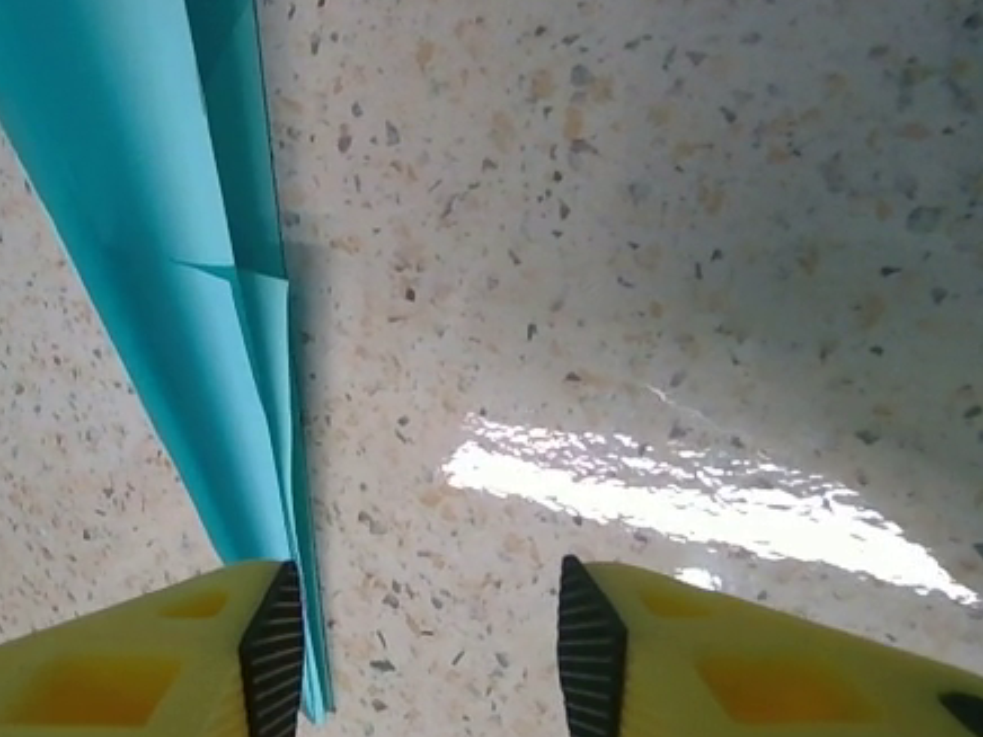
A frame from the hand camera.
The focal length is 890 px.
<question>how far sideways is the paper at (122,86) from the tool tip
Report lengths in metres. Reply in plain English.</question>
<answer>Laterally, the paper at (122,86) lies away from the gripper tips by 0.055 metres to the left.</answer>
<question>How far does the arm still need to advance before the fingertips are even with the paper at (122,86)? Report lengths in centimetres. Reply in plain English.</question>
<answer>The along-axis distance from the fingertips to the paper at (122,86) works out to 9.0 centimetres.</answer>
